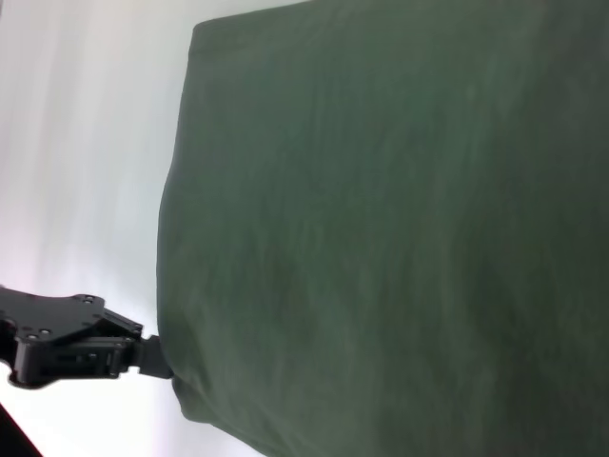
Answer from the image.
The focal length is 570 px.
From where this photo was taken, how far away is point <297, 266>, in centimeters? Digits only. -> 29.0
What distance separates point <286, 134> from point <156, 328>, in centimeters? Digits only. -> 17.4
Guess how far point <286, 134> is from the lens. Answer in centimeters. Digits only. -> 30.1
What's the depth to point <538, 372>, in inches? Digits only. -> 8.2
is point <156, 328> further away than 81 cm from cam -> No.
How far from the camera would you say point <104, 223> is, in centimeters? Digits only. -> 45.7
